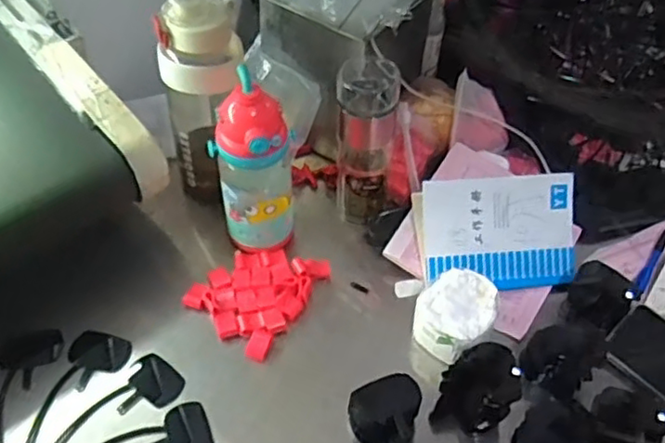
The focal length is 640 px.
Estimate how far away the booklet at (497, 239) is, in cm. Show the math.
Edge pixels: (421, 231), (573, 231)
Physical size ≈ 16.9 cm
Apparent size = 573 - 421 = 152 px
Depth = focal length × physical size / apparent size = 640 × 16.9 / 152 = 71.2 cm
